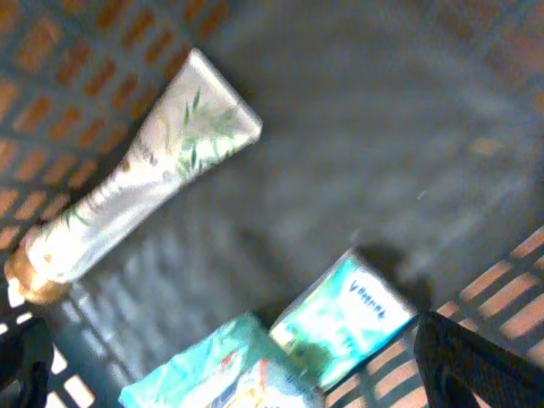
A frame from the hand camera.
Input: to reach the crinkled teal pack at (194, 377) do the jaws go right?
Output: no
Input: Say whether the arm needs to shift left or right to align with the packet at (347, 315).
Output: right
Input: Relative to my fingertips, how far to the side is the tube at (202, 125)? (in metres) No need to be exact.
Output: 0.02m to the left
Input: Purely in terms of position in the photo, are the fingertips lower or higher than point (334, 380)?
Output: higher
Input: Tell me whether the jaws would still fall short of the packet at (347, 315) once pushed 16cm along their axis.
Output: no
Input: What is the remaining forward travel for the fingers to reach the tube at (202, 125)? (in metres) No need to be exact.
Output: 0.17m
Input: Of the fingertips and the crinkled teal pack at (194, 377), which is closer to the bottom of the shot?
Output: the crinkled teal pack at (194, 377)
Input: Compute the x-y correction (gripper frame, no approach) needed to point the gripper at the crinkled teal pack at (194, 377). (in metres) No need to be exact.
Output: 0.03m to the left, 0.14m down
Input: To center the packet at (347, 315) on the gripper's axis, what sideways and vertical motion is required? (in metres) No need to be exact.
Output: 0.07m to the right, 0.09m down
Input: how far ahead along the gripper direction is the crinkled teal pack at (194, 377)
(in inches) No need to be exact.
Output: 4in
